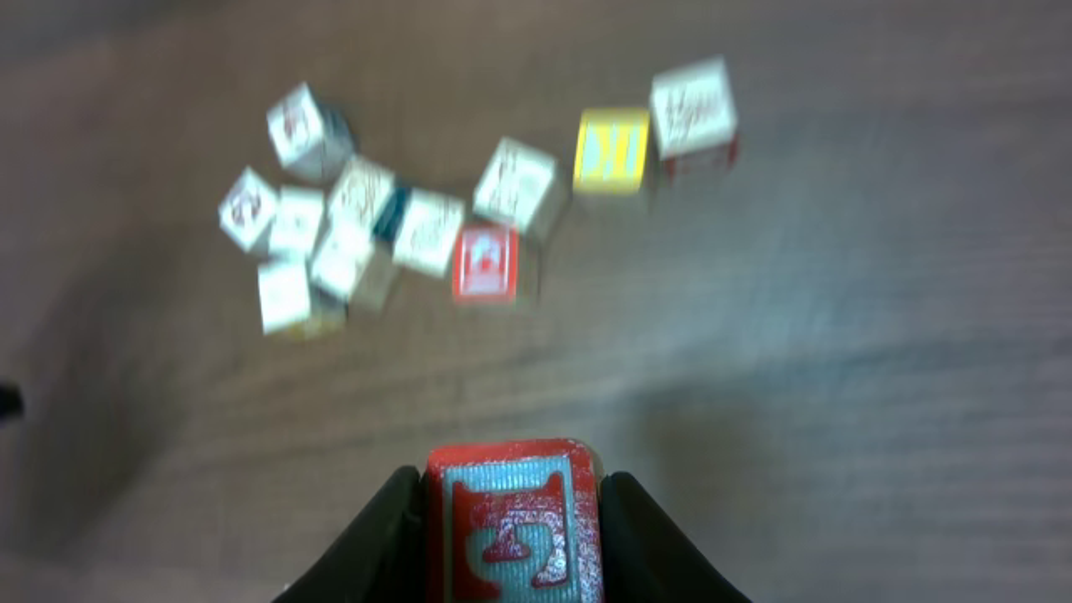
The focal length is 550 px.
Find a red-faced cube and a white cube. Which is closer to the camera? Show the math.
Red-faced cube: pixel (496, 265), depth ≈ 23.4 cm
White cube: pixel (307, 124), depth ≈ 28.6 cm
Depths: 23.4 < 28.6
Closer: red-faced cube
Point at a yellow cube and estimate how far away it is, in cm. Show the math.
Location: (612, 139)
Edges: (577, 159), (645, 159)
Size in pixels = 645 - 577 = 68 px
Actual size ≈ 2.9 cm
Depth = focal length * actual size / size in pixels = 550 * 2.9 / 68 = 23.5 cm
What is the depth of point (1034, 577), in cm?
18.1
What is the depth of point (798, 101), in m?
0.23
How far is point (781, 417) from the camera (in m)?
0.21
